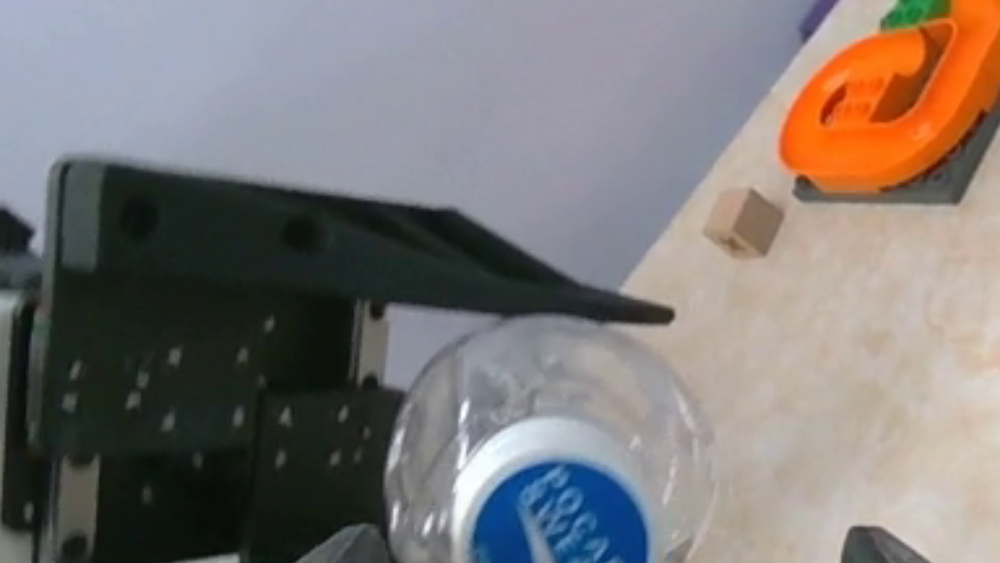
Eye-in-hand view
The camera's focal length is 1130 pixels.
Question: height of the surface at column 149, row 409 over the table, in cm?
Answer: 30.6

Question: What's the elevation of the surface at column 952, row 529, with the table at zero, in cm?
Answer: 0.0

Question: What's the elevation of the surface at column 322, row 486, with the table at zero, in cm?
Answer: 25.8

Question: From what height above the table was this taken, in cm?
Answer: 35.3

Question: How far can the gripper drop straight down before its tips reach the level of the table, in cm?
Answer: 27.1

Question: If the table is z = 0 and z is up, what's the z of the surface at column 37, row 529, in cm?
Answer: 31.2

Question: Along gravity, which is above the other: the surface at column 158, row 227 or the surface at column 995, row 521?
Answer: surface at column 158, row 227

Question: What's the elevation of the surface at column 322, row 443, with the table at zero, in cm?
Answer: 26.4

